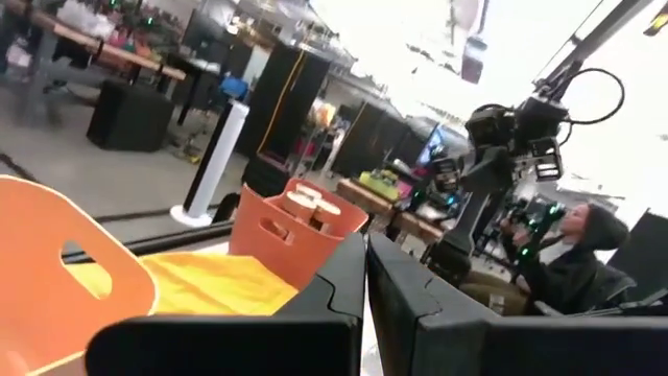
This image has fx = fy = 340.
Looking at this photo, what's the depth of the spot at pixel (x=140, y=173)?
302.1 centimeters

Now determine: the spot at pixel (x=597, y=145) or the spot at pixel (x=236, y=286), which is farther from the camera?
the spot at pixel (x=597, y=145)

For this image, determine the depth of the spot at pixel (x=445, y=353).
4.9 centimeters

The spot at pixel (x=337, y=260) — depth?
8.2 centimeters

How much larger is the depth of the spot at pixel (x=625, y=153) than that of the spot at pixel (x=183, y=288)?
332.7 centimeters

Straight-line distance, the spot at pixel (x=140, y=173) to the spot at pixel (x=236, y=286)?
310.0 centimeters

